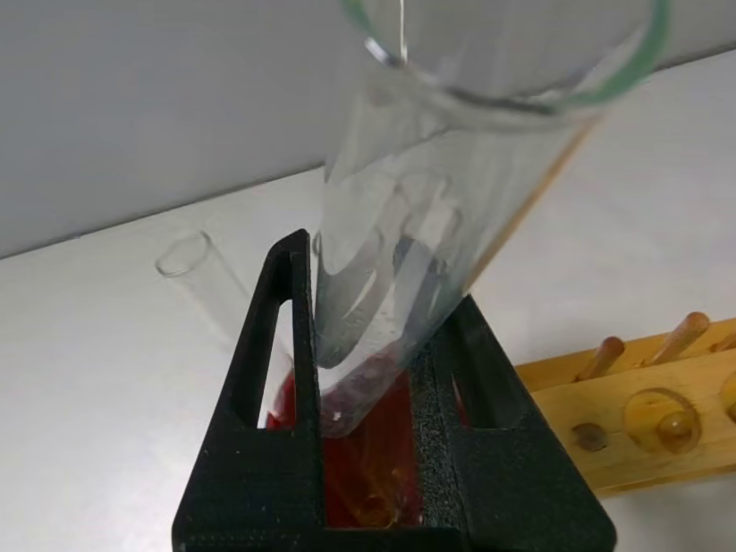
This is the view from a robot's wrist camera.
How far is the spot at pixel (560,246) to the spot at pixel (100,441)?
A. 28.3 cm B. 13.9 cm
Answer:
A. 28.3 cm
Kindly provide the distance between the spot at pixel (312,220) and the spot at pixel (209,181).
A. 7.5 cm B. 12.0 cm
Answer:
A. 7.5 cm
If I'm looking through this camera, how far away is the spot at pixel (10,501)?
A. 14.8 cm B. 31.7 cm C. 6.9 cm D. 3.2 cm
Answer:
B. 31.7 cm
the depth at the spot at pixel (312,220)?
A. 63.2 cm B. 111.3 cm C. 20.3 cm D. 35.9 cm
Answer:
D. 35.9 cm
